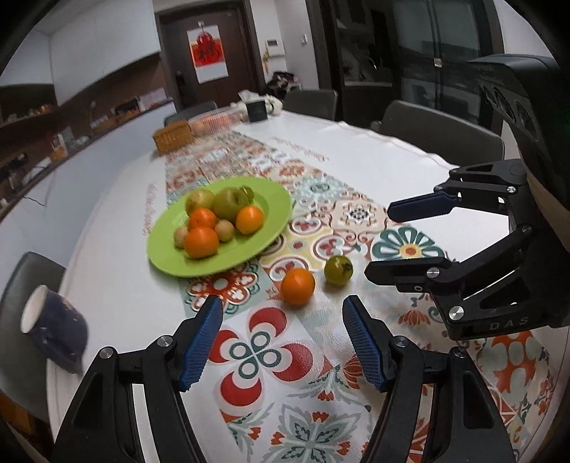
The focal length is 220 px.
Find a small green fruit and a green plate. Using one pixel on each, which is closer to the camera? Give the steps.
Small green fruit: pixel (337, 270), depth ≈ 19.6 cm
Green plate: pixel (274, 210), depth ≈ 29.3 cm
Depths: 19.6 < 29.3
Closer to the camera: small green fruit
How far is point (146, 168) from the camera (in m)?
0.672
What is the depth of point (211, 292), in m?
0.226
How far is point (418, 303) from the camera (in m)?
0.176
